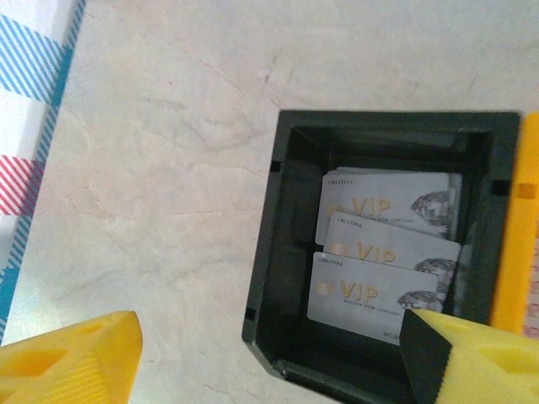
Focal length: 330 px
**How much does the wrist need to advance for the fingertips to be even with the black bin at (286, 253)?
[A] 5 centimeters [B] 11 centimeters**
B

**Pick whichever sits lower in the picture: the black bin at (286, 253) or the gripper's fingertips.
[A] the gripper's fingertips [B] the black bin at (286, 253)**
A

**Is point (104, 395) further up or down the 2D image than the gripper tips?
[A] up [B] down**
B

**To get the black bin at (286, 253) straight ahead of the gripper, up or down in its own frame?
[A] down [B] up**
A

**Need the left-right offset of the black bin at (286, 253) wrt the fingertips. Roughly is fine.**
right: 1 centimeter

